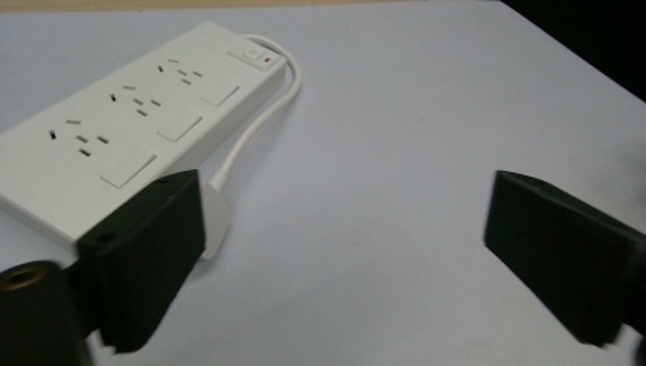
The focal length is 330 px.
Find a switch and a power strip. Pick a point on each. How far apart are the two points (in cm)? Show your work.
Switch: at (140, 156), depth: about 19.7 cm
Power strip: at (133, 131), depth: about 20.9 cm
Difference in the image plane: about 2.0 cm
Depth difference = 20.9 - 19.7 = 1.2 cm
Straight-line distance = sqrt(difference in the image plane^2 + depth difference^2) = sqrt(2.0^2 + 1.2^2) = 2.3 cm
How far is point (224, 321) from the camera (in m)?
0.177
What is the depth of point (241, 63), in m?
0.274
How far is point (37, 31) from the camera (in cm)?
27.8
